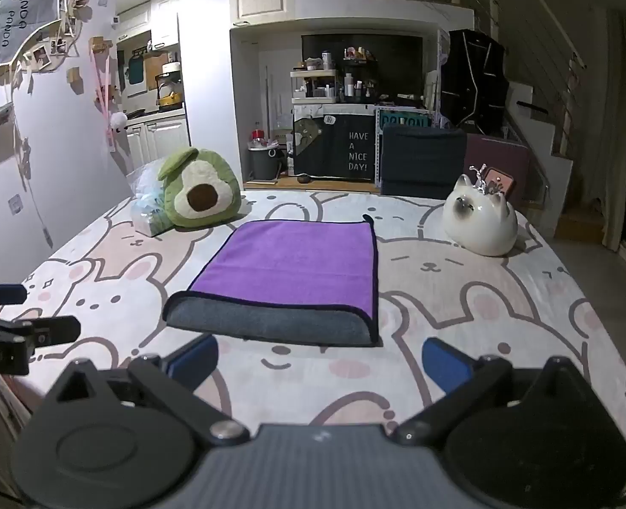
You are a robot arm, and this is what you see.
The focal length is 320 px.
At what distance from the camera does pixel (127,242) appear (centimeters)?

63.9 centimeters.

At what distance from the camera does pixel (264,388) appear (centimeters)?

32.8 centimeters.

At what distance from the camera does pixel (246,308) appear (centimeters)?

40.3 centimeters.

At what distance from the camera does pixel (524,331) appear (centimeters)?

36.7 centimeters.

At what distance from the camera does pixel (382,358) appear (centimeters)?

35.9 centimeters.

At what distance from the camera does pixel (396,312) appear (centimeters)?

42.6 centimeters.

